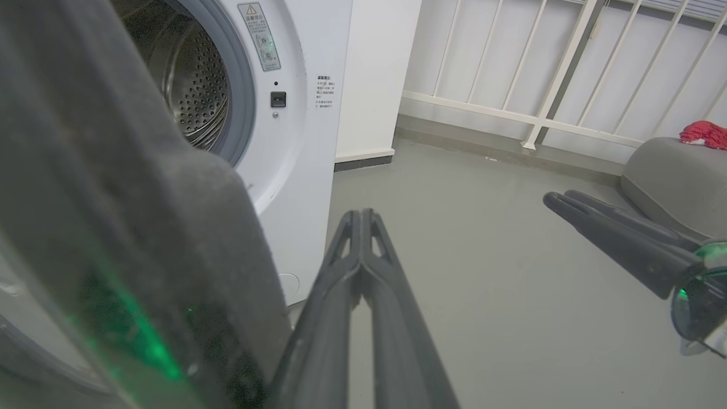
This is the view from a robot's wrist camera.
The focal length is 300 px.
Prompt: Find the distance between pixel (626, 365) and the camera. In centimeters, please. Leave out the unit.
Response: 67.8

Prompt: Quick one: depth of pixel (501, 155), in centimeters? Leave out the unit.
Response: 152.3

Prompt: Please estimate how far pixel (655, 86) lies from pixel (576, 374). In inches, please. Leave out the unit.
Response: 49.3

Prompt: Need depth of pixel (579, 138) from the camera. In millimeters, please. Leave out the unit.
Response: 1386

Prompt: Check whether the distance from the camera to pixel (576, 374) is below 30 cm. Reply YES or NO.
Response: NO

